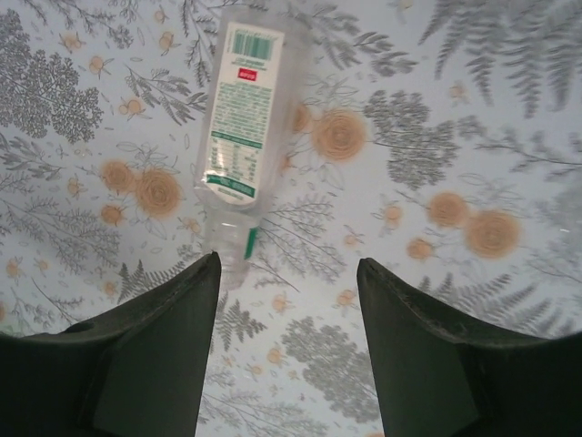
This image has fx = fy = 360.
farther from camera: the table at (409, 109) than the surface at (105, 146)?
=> no
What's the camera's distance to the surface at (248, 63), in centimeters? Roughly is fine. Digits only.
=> 23
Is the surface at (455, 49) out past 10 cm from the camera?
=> yes
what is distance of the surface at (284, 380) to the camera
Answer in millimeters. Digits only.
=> 360
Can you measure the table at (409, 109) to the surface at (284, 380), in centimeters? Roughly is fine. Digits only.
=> 28
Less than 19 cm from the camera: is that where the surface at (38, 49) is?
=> no
